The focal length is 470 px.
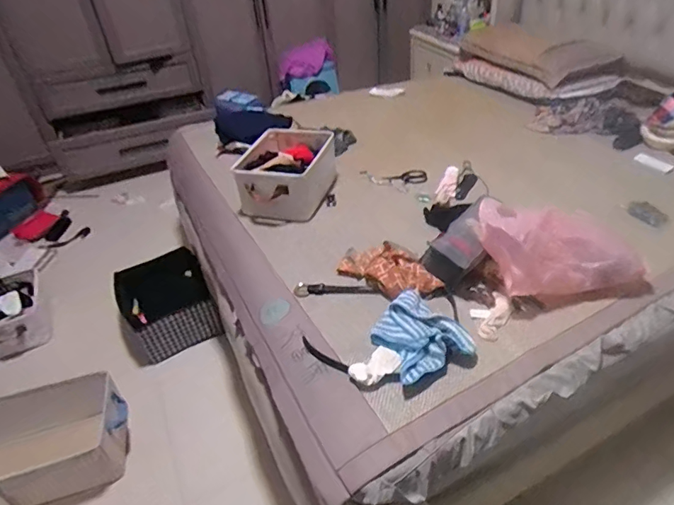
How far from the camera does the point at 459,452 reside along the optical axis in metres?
0.86

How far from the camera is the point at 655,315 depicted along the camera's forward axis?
3.406 feet

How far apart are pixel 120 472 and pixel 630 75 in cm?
240.0

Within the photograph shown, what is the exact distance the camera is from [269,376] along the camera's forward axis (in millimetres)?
1109

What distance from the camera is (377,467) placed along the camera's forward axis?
2.752ft

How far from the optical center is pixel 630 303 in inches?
42.20

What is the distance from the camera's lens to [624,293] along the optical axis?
1.12m

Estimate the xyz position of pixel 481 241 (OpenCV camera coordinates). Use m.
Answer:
(0.366, -0.028, 1.159)

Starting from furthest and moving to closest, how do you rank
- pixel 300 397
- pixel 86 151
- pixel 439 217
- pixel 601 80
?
pixel 86 151
pixel 601 80
pixel 439 217
pixel 300 397

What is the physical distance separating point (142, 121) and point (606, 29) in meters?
2.20

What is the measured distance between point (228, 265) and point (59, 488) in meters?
0.74

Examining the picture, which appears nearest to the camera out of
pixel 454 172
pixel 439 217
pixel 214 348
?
pixel 439 217

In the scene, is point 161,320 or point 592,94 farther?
point 592,94

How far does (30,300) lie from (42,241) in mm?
425

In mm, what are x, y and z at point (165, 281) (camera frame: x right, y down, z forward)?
(-655, 113, 1854)

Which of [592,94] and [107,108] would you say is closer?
[592,94]

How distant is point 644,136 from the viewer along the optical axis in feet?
5.11

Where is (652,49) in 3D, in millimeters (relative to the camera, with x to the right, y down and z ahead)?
(1283, -828, 1808)

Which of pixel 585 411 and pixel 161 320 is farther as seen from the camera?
pixel 161 320

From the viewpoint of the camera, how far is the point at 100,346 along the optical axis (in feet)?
5.68

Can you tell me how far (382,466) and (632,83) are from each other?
77.48 inches

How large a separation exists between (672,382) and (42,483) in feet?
5.48

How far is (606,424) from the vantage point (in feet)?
3.72
